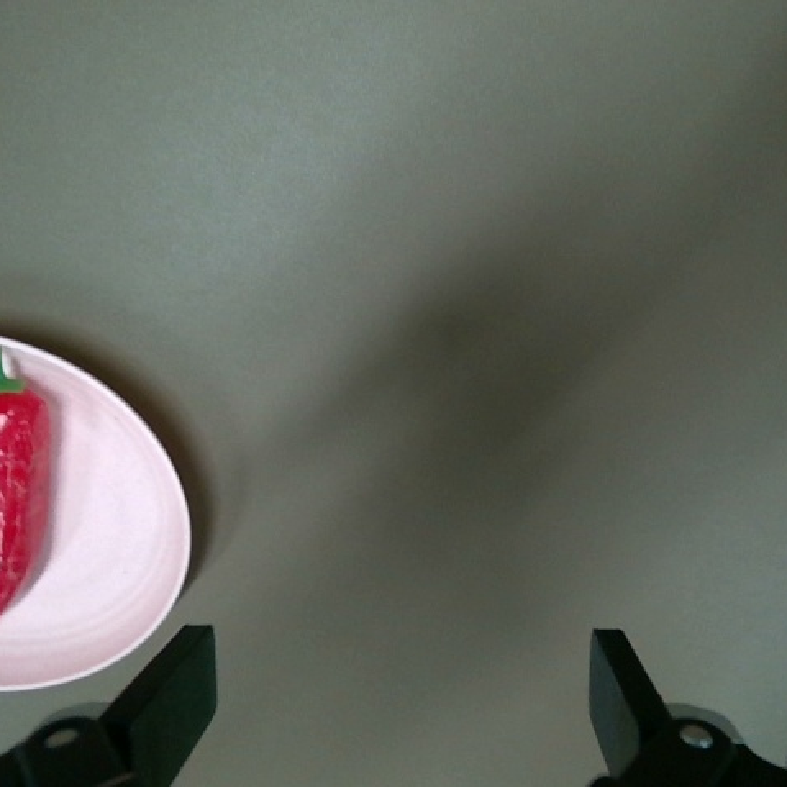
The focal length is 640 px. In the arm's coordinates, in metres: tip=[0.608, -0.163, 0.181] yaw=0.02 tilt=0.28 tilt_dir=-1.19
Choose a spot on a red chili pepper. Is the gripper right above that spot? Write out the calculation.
Red chili pepper: pixel (9, 430)
Where the gripper would land: (389, 398)
Offset right in the image: about -0.177 m
Offset up in the image: about 0.006 m (measured in the arm's xy plane; from this camera angle, the point appears below the landing spot)
Image right, in the arm's axes = (cos(yaw), sin(yaw)) = (cos(0.02), sin(0.02)) = (1.000, 0.020)
Image up, in the arm's axes = (-sin(yaw), cos(yaw)) = (-0.020, 1.000)
Move = offset right * image right + offset up * image up = -0.177 * (1.000, 0.020) + 0.006 * (-0.020, 1.000) = (-0.177, 0.002) m
New position = tip + move = (0.608, -0.163) + (-0.177, 0.002) = (0.431, -0.161) m
Length of the move = sqrt((-0.177)^2 + 0.002^2) = 0.177 m
Lined up (within 0.02 m)? 0.177 >= 0.02, so no
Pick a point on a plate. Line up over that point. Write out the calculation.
Plate: pixel (104, 589)
Where the gripper would land: (389, 398)
Offset right in the image: about -0.163 m
Offset up in the image: about -0.099 m
Image right, in the arm's axes = (cos(yaw), sin(yaw)) = (cos(0.02), sin(0.02)) = (1.000, 0.020)
Image up, in the arm's axes = (-sin(yaw), cos(yaw)) = (-0.020, 1.000)
Move = offset right * image right + offset up * image up = -0.163 * (1.000, 0.020) + (-0.099) * (-0.020, 1.000) = (-0.161, -0.102) m
New position = tip + move = (0.608, -0.163) + (-0.161, -0.102) = (0.447, -0.265) m
Length of the move = sqrt((-0.161)^2 + (-0.102)^2) = 0.191 m
Lined up before moving (within 0.02 m)? 0.191 >= 0.02, so no
